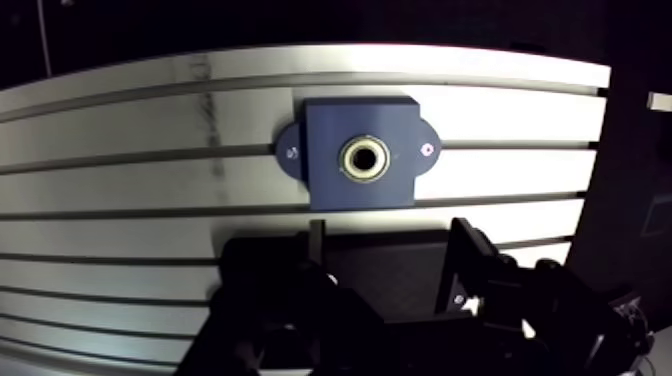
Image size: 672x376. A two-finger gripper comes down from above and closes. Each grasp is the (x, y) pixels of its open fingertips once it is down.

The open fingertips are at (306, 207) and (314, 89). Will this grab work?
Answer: Yes

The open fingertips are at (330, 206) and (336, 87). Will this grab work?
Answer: Yes

